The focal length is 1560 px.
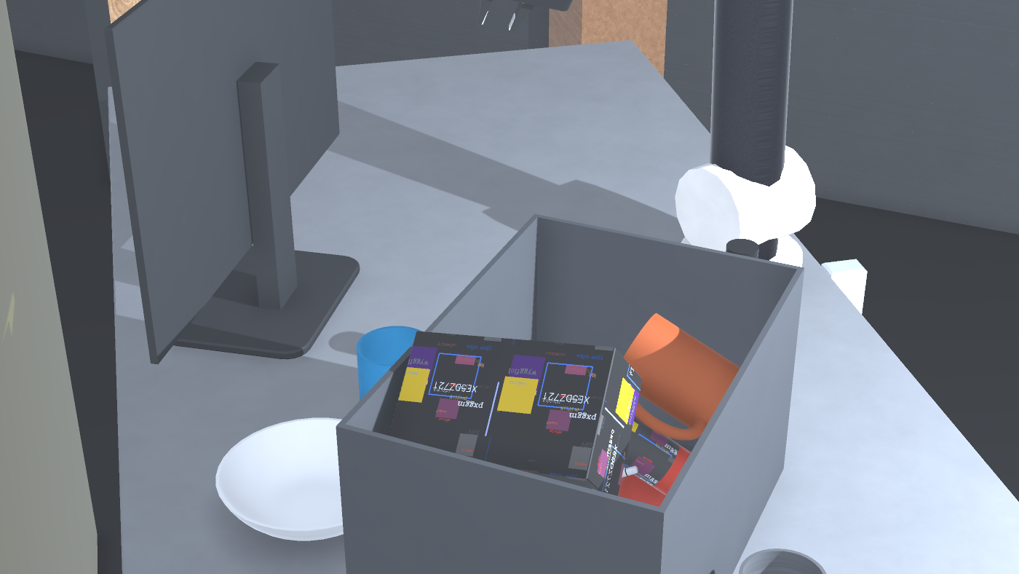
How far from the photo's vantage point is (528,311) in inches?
58.98

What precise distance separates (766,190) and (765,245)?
0.071 metres

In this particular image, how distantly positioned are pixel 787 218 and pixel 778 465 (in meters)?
0.377

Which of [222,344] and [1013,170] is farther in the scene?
[1013,170]

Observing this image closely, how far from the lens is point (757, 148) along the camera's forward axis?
1.698 metres

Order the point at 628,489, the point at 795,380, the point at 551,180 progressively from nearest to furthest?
the point at 628,489 < the point at 795,380 < the point at 551,180

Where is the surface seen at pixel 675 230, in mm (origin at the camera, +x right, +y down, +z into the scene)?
(203, -69, 1914)

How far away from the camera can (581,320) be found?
1503 mm

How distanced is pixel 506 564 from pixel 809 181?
751 millimetres

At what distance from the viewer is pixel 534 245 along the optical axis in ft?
4.844

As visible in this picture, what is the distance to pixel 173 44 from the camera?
1445mm

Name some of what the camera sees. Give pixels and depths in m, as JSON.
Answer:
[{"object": "mug", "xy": [678, 377], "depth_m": 1.345}, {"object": "monitor", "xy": [226, 169], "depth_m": 1.604}]

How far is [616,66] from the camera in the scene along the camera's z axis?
7.798 ft

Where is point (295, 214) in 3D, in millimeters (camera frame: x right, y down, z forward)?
(-268, -91, 1955)

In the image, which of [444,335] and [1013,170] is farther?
[1013,170]

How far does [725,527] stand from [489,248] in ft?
2.187

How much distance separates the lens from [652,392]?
135.9 centimetres

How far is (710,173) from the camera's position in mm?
1715
